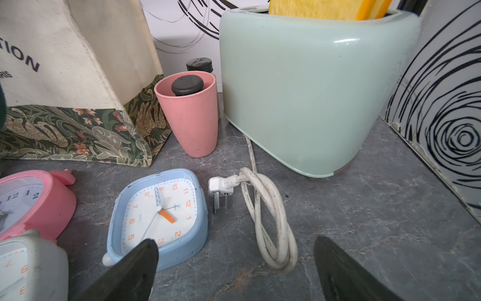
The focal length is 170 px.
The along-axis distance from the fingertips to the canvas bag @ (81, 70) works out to 13.4 cm.
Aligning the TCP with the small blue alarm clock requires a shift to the left.
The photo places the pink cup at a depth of 20.4 cm.
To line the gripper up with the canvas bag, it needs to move 16.9 cm left.
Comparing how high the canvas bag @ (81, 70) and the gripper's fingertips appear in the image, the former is higher.
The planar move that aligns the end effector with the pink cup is 5.8 cm left and 3.6 cm up.
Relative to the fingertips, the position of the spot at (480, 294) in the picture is lower.
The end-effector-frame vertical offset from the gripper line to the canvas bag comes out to 7.8 cm up.
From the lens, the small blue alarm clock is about 18.1 cm away.
